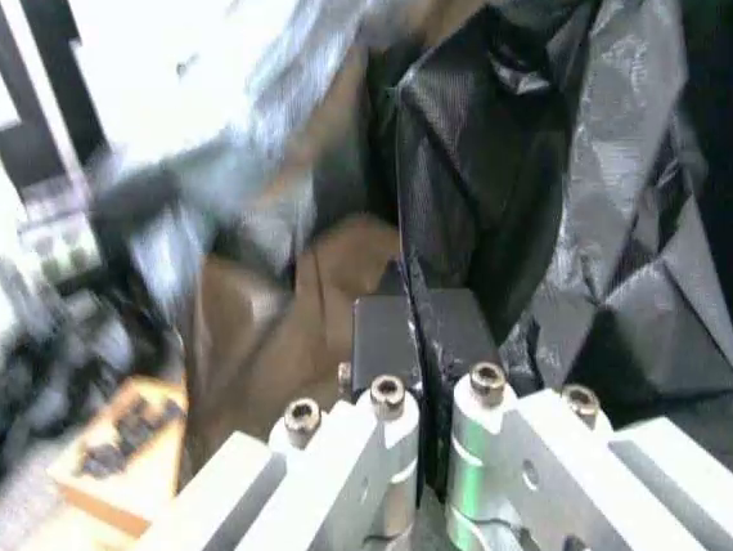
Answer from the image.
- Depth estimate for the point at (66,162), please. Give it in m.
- 1.011 meters
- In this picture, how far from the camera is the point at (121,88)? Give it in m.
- 0.656 meters
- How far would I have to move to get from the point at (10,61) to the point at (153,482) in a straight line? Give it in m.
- 0.776 meters
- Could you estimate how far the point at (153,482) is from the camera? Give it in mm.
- 685 millimeters
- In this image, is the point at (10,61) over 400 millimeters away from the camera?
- yep
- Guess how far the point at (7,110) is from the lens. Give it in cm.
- 91.0 centimeters
